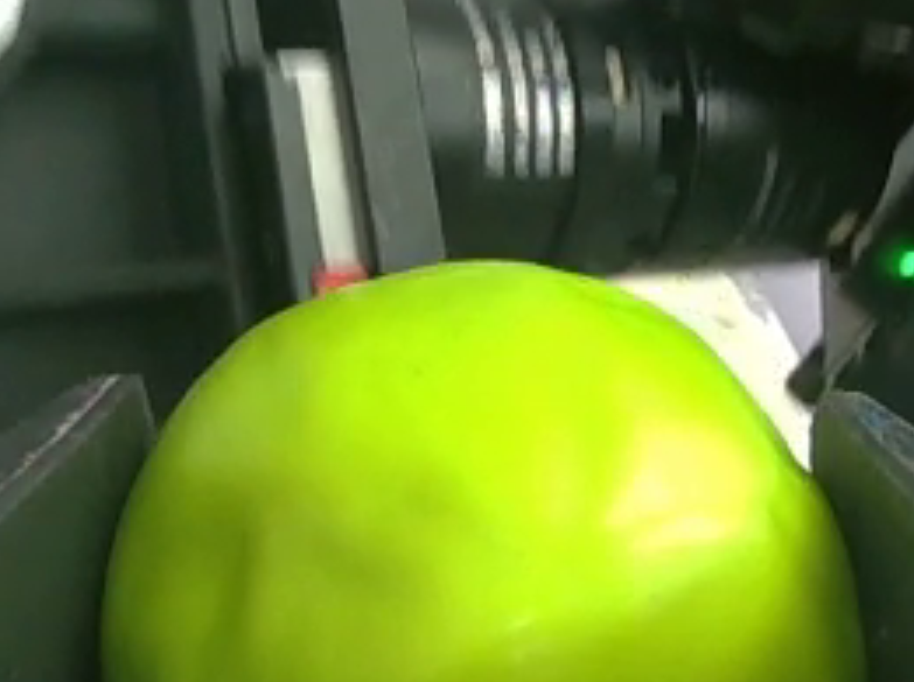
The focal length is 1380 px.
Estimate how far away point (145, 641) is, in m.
0.114
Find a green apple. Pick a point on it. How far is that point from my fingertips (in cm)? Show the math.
Where the fingertips would meet: at (481, 424), depth ~ 14.9 cm
Green apple: at (488, 648), depth ~ 10.0 cm
Ahead = object depth - fingertip depth = 10.0 - 14.9 = -4.9 cm
Right of the fingertips ~ 0.1 cm
Down from the fingertips ~ 1.0 cm
Total distance = sqrt(ahead**2 + right**2 + down**2) = sqrt((-4.9)**2 + 0.1**2 + 1.0**2) = 5.0 cm
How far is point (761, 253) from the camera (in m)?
0.244
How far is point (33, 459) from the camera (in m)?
0.118
